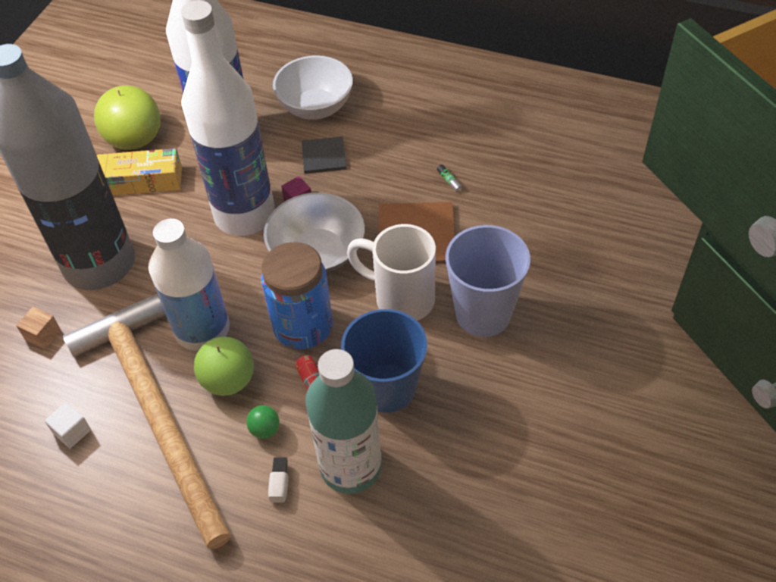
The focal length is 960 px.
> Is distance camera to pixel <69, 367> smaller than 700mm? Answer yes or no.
no
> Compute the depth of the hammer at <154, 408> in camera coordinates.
about 992mm
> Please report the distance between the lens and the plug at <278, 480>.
about 949mm
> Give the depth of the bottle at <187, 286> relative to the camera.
about 971mm
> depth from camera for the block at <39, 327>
about 1053mm
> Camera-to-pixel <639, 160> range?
about 1209mm
